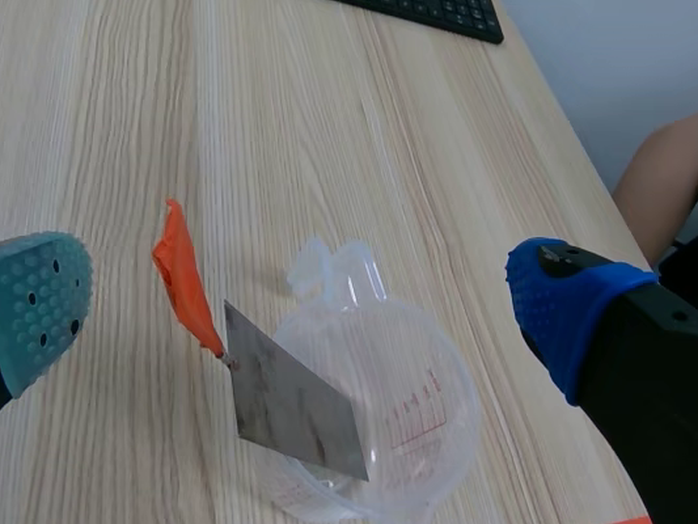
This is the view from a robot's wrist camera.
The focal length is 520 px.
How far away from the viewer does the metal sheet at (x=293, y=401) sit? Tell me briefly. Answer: Around 20.2 cm.
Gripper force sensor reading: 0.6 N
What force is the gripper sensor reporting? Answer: The gripper force sensor reports 0.6 N.
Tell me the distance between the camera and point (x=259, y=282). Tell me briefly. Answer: Approximately 31.7 cm.
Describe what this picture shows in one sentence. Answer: A flat metal blade with an orange handle rests on a clear plastic jug on a wood-grain table, between two gripper fingers with teal and blue covers.
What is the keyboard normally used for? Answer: Typing on a computer
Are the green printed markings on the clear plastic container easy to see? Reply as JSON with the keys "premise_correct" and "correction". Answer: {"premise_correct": false, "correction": "The printed markings on the container are red, not green."}
